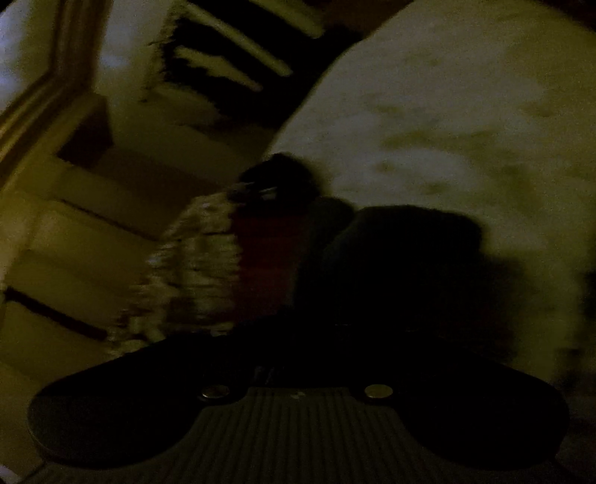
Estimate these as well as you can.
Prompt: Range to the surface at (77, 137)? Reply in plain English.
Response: It's 1.7 m away.

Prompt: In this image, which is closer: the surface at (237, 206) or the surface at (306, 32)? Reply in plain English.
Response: Closer: the surface at (237, 206)

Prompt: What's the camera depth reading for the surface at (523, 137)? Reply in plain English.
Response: Somewhere near 0.2 m.

